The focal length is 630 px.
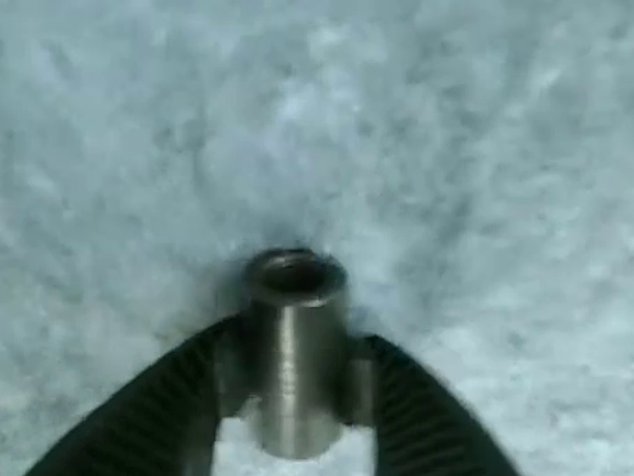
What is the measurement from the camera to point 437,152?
120 millimetres

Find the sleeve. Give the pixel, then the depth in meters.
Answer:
(293, 337), 0.111 meters

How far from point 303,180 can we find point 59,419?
8.6cm

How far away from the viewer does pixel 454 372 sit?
143mm

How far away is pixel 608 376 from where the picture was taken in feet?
0.46

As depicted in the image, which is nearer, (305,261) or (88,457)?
(88,457)

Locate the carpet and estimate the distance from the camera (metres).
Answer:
(46, 92), 0.115 metres

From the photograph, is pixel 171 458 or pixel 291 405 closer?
pixel 171 458

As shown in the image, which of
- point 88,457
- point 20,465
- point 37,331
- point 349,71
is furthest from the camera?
point 20,465

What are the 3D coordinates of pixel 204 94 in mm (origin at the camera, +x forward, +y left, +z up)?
(115, 21, 27)

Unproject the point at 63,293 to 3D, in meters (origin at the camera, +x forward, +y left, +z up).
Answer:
(0.136, 0.055, -0.012)

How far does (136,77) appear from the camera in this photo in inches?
4.48

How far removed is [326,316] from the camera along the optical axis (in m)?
0.11

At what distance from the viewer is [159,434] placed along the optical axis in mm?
94

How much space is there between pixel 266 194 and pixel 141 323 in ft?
0.14

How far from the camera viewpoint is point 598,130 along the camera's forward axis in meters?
0.12

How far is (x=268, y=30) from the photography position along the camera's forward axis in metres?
0.11

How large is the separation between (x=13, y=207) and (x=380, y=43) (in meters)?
0.08
